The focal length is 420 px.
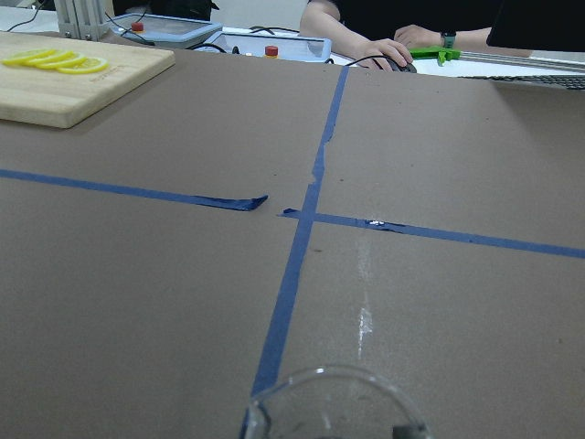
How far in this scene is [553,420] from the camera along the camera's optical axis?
7.28 inches

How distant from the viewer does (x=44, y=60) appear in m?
0.476

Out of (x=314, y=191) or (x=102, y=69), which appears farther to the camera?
(x=102, y=69)

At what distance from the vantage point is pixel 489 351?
0.701 feet

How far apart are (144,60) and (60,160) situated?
0.235 meters

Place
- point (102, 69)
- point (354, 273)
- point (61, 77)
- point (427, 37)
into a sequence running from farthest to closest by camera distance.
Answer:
point (427, 37), point (102, 69), point (61, 77), point (354, 273)

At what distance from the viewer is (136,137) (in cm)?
39.0

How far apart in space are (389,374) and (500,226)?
16.6 cm

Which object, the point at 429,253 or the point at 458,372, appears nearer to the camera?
the point at 458,372

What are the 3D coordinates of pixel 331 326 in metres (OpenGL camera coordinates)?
(0.020, -0.057, -0.221)

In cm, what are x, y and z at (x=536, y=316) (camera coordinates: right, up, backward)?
(13.5, -5.5, -23.5)

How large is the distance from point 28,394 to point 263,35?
40.97 inches

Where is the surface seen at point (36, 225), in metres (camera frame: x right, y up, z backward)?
(-0.168, -0.005, -0.276)

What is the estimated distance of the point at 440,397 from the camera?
0.627 feet

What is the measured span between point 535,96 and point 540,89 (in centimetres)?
4.2

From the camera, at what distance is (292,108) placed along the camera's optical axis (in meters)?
0.476

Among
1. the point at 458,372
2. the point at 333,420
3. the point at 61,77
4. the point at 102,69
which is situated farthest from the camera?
the point at 102,69

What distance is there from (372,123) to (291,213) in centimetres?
19.7

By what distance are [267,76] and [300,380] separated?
0.456 metres

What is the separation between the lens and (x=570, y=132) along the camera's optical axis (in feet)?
1.539

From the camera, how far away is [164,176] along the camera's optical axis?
0.338 meters

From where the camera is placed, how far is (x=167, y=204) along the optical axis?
0.305m

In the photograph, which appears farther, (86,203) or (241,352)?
(86,203)
